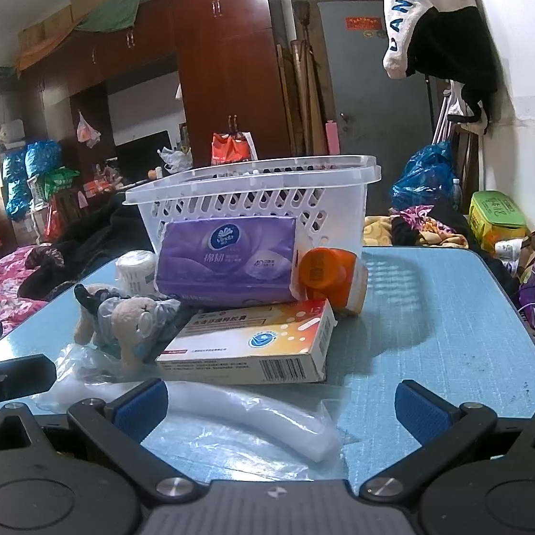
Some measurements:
Input: For a 17 cm opening, is the purple tissue pack at x=227, y=261 narrow enough? Answer yes or no.
Output: Yes.
Input: From this vantage point, how far off is the white slotted basket at x=323, y=192? (Unit: centimetres) Leave out the unit.
Output: 30.6
Input: Find the distance between the plush toy at x=112, y=317 and the white slotted basket at x=323, y=192. (Unit: centimetres) Leave out the unit.
Output: 20.6
